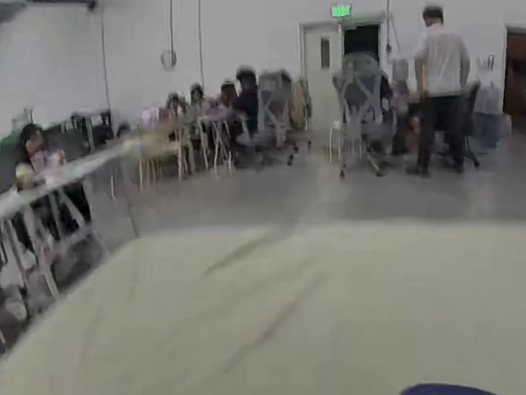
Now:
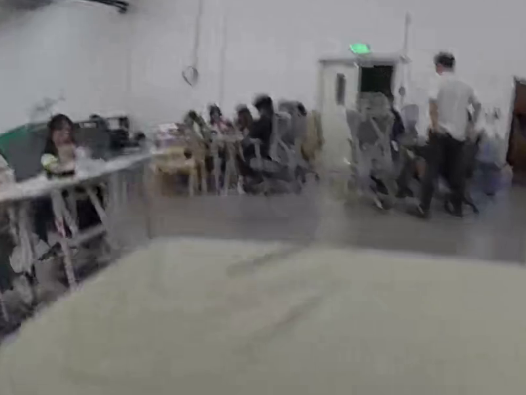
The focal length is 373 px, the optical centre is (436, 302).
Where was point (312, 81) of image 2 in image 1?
[295, 49]
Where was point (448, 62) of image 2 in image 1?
[436, 14]
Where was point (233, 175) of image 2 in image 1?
[222, 151]
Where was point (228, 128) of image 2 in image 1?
[212, 107]
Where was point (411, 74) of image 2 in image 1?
[398, 31]
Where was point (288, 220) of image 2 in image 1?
[282, 193]
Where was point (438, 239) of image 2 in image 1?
[440, 198]
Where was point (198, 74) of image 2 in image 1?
[176, 57]
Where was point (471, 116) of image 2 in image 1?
[464, 68]
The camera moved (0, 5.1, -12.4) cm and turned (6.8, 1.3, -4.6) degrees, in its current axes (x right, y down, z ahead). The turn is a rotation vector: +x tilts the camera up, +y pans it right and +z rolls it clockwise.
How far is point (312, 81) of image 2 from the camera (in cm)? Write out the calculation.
Match in image 1: (295, 49)
Lens distortion: too large to triangulate
Estimated depth ≈ 575.1 cm
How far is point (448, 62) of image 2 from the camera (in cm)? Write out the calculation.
Match in image 1: (436, 14)
Lens distortion: too large to triangulate
Estimated depth ≈ 315.0 cm
